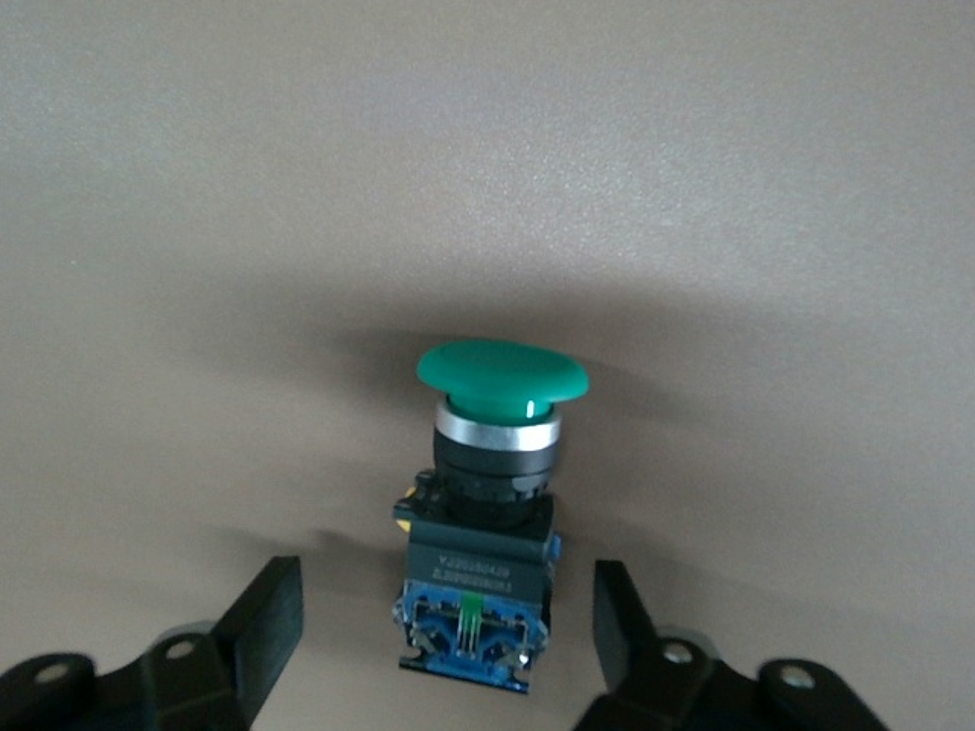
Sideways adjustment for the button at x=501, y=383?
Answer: Right 1.3cm
